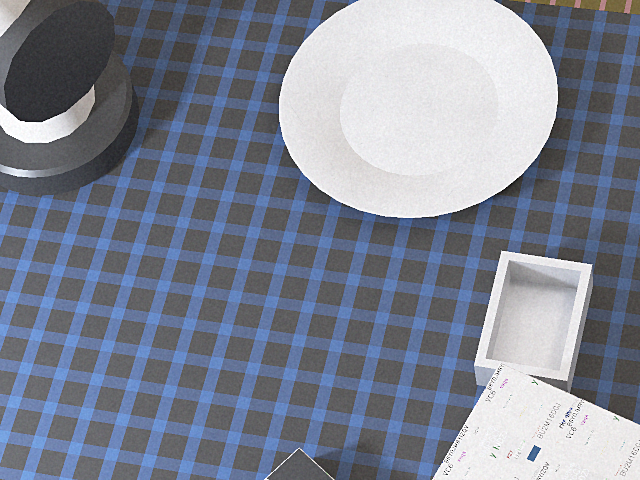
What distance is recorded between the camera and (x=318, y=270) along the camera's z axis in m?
1.606

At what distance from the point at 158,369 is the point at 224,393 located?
0.056m

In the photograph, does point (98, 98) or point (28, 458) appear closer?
point (28, 458)

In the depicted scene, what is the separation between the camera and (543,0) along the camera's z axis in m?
2.681

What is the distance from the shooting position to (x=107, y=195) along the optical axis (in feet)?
5.468

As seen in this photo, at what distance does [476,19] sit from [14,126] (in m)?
0.380

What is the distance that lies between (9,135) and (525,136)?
40.8cm

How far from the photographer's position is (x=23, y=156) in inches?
65.10

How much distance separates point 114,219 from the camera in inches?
65.13

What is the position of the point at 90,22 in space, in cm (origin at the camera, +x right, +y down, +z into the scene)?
(-17.1, -16.2, 156.1)

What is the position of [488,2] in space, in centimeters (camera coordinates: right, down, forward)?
(13.6, -19.2, 169.3)

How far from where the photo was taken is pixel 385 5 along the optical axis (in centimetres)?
170.7

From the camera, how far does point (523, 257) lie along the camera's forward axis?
5.094 ft

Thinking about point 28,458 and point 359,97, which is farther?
point 359,97

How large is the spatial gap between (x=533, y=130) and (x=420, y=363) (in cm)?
21.2

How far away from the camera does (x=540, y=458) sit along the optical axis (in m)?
1.433
